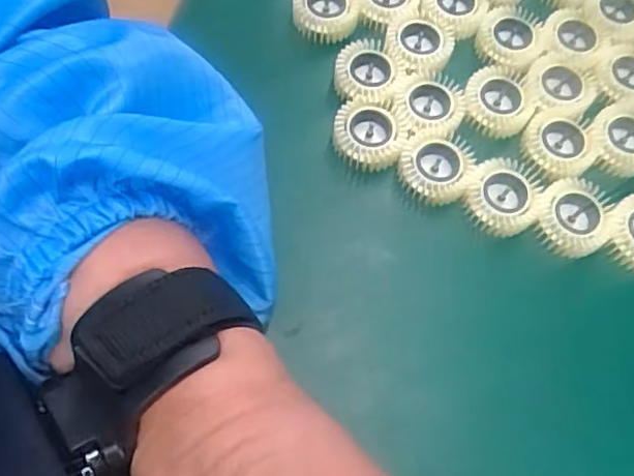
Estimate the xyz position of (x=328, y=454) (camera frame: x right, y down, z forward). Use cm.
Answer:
(0.3, 5.2, 14.9)

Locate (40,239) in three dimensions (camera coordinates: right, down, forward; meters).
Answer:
(-0.082, 0.000, 0.184)

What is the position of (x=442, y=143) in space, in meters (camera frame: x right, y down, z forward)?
(0.055, -0.042, 0.271)

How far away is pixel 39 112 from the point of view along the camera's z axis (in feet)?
0.61

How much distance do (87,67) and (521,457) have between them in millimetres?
200

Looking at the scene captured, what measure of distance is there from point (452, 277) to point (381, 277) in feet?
0.10

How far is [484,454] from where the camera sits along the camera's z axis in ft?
0.74

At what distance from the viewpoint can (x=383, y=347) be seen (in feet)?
0.79

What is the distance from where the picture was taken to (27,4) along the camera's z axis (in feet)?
0.70

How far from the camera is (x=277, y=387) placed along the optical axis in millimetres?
163

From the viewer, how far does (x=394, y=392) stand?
0.23 m

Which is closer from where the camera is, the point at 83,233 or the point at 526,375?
the point at 83,233

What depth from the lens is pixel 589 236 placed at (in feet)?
0.85

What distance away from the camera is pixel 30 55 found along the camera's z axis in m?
0.19

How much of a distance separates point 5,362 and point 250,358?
0.287ft

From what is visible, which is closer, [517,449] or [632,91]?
[517,449]

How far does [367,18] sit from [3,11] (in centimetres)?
16.6

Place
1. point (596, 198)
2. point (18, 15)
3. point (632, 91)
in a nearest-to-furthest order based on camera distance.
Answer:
1. point (18, 15)
2. point (596, 198)
3. point (632, 91)

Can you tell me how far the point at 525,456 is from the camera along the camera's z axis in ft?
0.74

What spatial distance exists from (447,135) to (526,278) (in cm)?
7.1

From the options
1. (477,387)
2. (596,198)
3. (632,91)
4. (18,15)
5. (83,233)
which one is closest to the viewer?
(83,233)

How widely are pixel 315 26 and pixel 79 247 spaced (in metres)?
0.17

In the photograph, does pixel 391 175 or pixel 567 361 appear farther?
pixel 391 175
